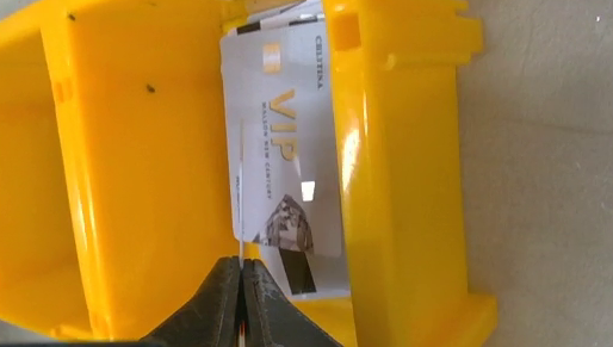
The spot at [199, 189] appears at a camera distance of 21.1 cm.
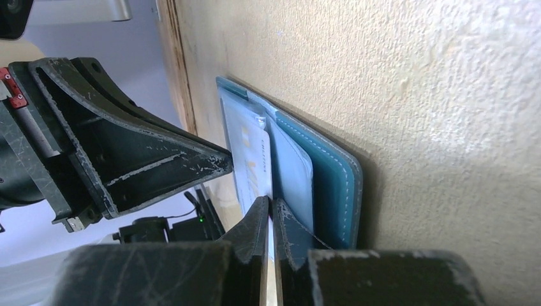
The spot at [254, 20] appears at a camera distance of 13.8 cm.
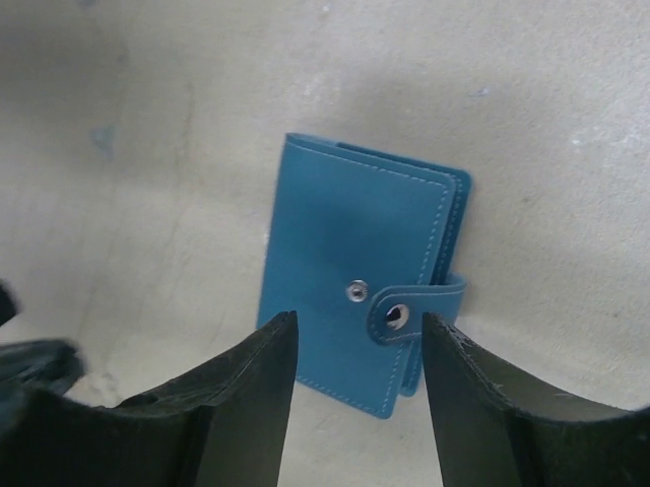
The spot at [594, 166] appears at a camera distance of 15.2 cm.
